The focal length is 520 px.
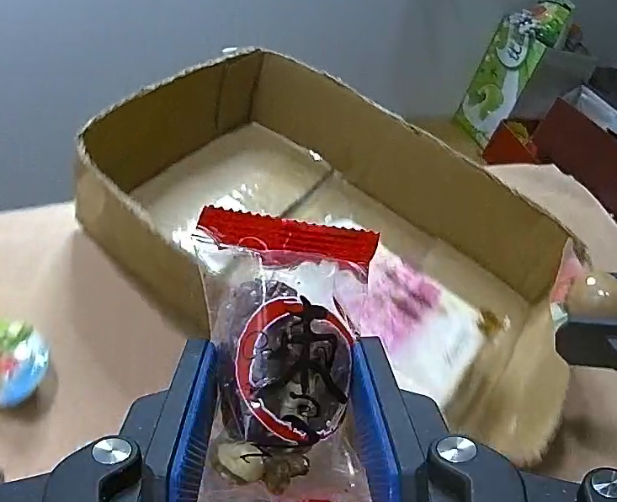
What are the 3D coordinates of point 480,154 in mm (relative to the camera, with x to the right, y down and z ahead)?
(321, -176, 917)

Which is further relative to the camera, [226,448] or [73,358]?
[73,358]

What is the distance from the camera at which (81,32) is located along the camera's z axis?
558mm

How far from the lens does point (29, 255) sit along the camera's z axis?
0.248 m

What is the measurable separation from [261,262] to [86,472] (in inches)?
2.73

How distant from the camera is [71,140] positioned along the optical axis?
67.1 centimetres

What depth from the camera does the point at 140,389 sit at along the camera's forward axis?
0.730 feet

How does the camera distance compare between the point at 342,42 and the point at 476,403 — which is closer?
the point at 476,403

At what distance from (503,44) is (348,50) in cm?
30.8

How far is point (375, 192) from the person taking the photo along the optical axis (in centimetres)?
34.7

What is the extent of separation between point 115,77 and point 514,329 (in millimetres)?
575

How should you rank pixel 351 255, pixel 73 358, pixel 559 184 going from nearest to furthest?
1. pixel 351 255
2. pixel 73 358
3. pixel 559 184

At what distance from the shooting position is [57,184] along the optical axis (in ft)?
2.350

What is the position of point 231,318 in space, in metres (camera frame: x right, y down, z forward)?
(-0.017, 0.015, 0.114)

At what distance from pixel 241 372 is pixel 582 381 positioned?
0.278 meters

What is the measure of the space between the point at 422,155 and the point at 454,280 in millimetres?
81

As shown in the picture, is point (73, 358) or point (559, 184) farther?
point (559, 184)

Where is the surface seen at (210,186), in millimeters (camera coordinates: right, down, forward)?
(-60, -39, 312)

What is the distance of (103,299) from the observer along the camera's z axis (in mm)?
246

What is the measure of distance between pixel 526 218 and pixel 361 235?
0.196 metres

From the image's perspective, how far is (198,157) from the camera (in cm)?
32.9

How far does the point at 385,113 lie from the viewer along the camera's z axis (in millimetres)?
316

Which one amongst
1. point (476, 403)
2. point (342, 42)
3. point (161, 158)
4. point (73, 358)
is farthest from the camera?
point (342, 42)
